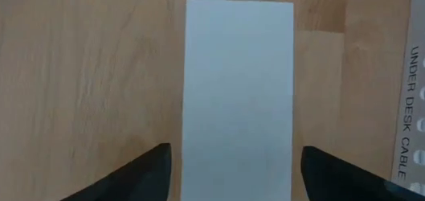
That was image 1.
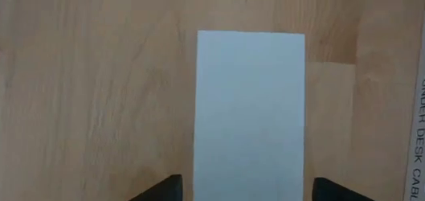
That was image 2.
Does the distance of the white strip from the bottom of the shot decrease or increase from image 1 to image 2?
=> Decrease
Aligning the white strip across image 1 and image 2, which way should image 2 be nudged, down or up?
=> Up
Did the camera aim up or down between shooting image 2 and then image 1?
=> Down
